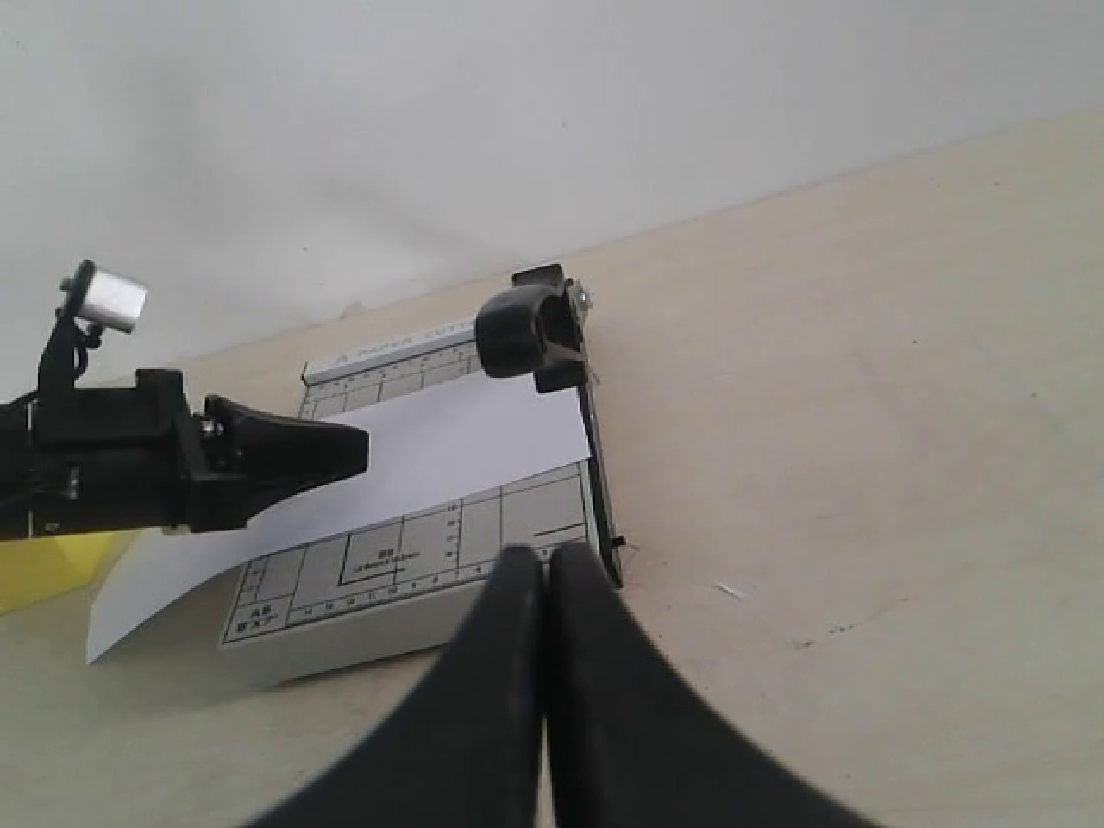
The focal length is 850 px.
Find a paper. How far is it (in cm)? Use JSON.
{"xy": [457, 439], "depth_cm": 45.4}
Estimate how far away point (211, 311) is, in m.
0.707
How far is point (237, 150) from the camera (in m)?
0.624
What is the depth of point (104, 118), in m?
0.609
